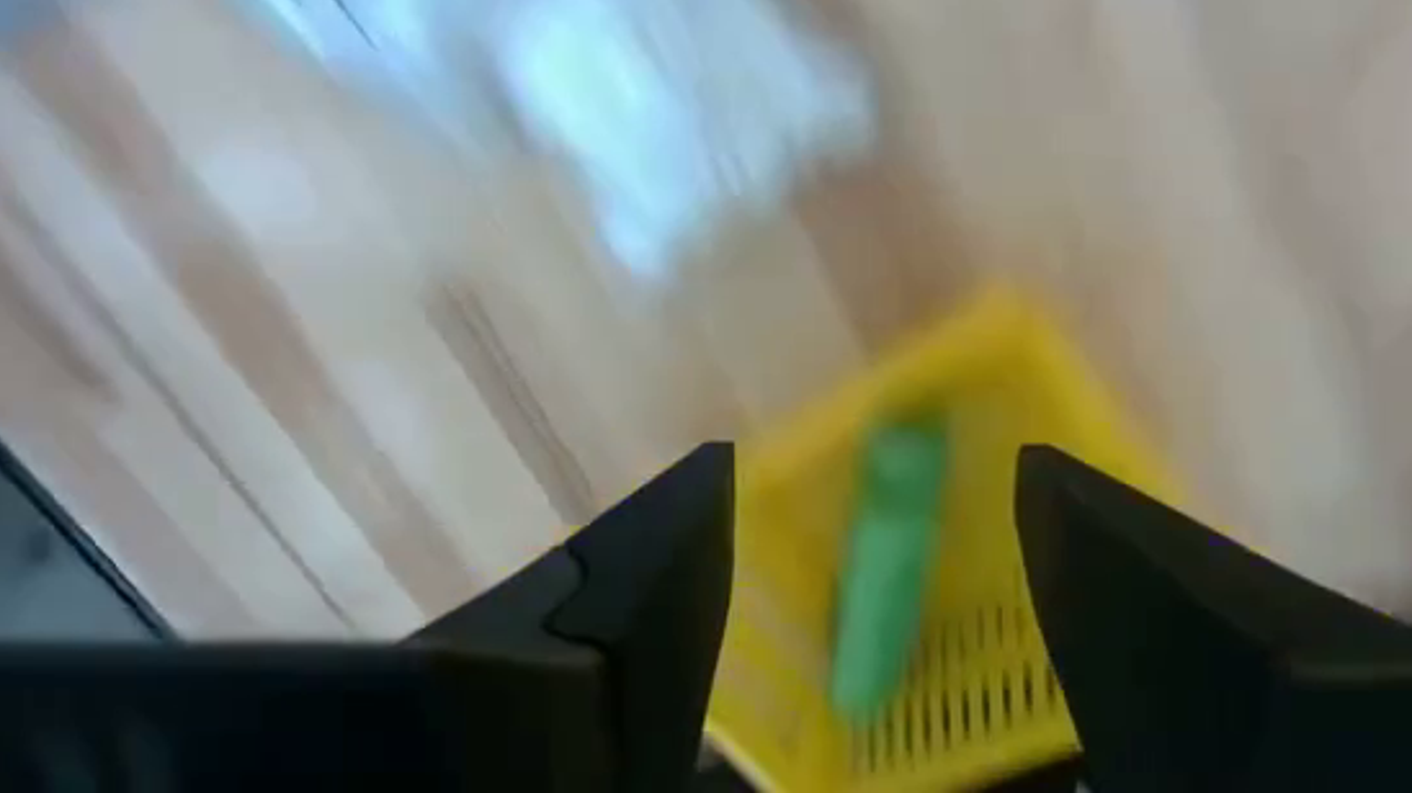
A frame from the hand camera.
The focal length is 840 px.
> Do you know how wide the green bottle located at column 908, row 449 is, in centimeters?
Something like 2.4 cm.
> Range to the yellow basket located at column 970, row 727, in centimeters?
Approximately 24.6 cm.
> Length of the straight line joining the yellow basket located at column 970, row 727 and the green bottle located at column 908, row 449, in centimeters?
I'd say 8.6 cm.
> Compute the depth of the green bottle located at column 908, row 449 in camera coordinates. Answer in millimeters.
Close to 239 mm.
